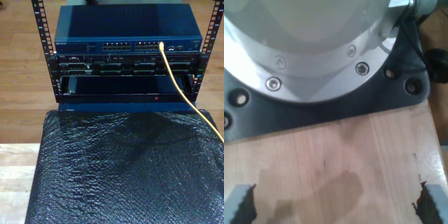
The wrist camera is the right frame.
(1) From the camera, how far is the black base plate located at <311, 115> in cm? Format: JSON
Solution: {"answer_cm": 16.4}
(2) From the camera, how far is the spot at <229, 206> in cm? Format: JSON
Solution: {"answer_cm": 10.9}
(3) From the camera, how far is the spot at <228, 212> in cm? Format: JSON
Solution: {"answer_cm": 10.6}
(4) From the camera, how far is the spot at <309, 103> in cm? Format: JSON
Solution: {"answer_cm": 16.5}
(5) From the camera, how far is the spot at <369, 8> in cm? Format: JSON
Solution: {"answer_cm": 8.1}
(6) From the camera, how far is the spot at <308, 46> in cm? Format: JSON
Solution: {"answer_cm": 9.6}
